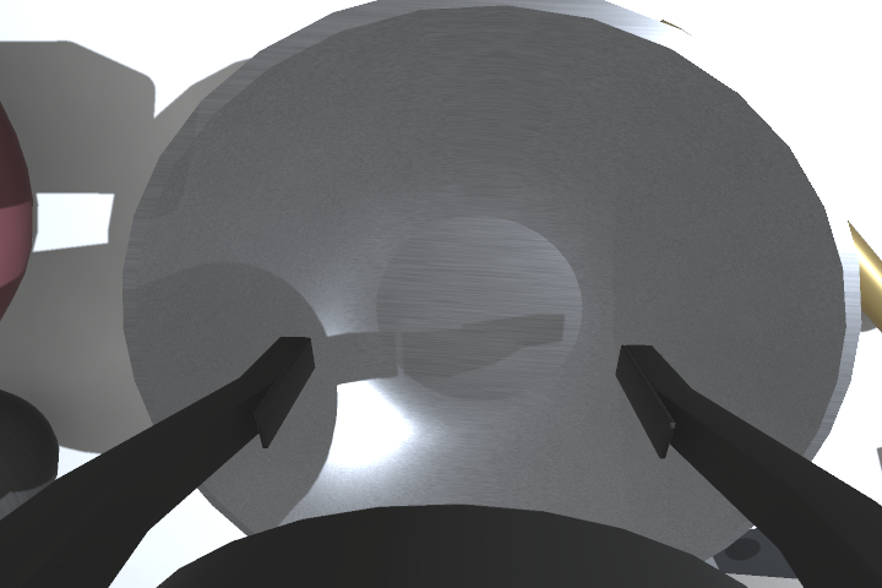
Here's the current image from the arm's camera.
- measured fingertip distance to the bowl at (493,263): 35 millimetres.
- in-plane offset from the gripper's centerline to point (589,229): Right: 39 millimetres; up: 32 millimetres.
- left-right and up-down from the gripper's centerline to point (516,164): Right: 15 millimetres; up: 52 millimetres.
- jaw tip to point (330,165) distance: 65 millimetres.
